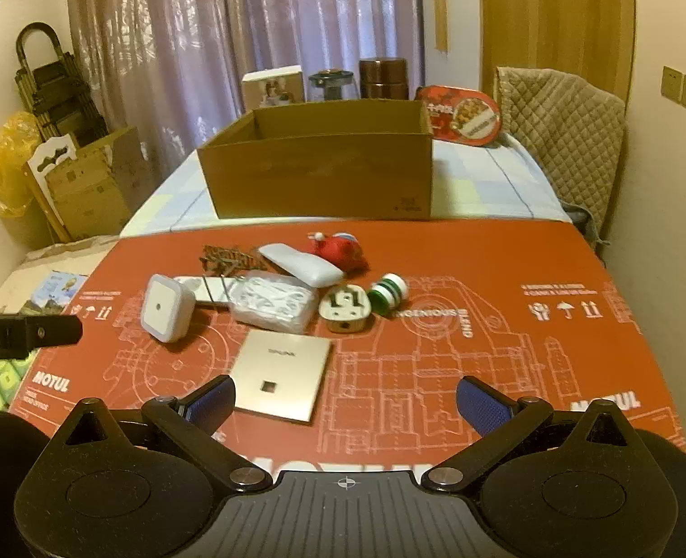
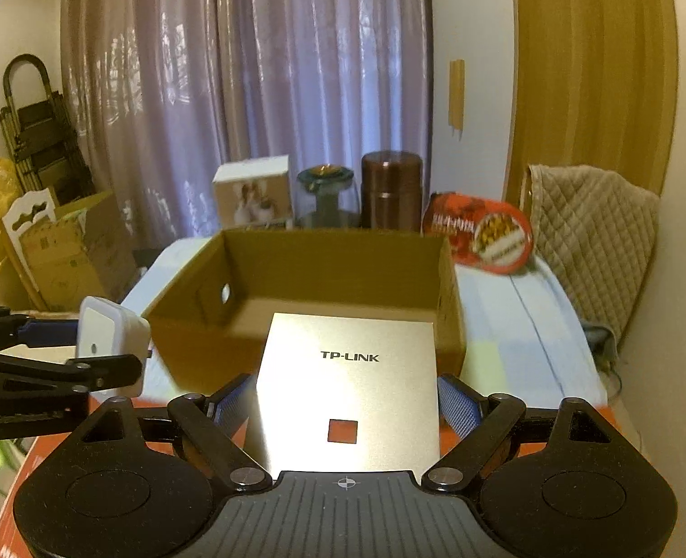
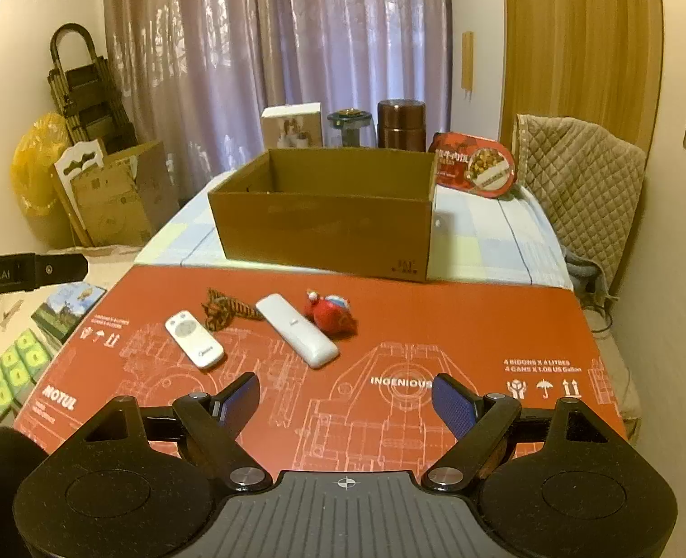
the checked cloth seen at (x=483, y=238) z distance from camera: 56 centimetres
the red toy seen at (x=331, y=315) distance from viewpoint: 39 centimetres
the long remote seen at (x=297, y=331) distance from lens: 40 centimetres
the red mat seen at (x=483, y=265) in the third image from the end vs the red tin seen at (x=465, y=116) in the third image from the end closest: The red mat
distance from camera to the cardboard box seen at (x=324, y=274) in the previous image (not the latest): 50 centimetres
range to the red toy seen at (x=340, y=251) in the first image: 37 centimetres
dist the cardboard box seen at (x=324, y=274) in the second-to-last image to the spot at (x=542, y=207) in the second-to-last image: 45 centimetres
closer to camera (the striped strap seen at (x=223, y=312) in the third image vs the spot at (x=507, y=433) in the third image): The spot at (x=507, y=433) in the third image
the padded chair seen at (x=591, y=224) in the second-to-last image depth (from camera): 58 centimetres
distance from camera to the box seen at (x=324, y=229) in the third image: 46 centimetres
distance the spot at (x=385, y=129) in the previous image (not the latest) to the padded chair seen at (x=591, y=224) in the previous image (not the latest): 98 centimetres
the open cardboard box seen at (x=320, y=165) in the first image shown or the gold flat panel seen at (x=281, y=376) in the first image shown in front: The gold flat panel
